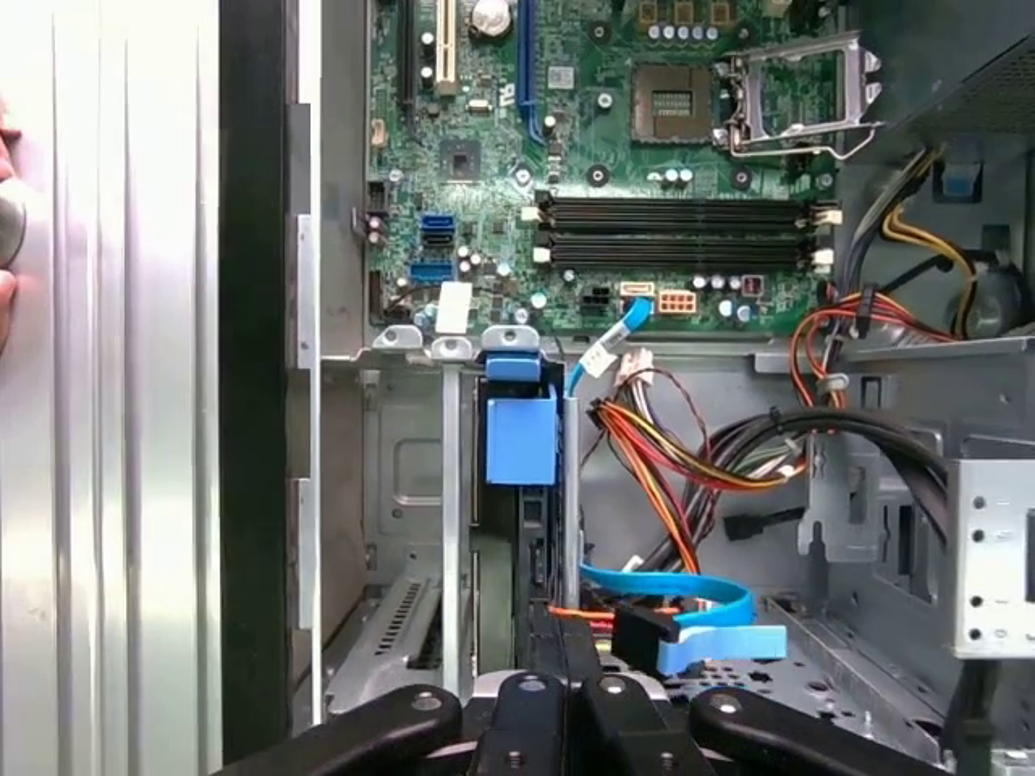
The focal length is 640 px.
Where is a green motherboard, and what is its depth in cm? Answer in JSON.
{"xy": [544, 173], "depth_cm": 33.4}
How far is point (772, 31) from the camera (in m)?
0.331
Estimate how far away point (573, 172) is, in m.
0.333
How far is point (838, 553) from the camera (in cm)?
29.6
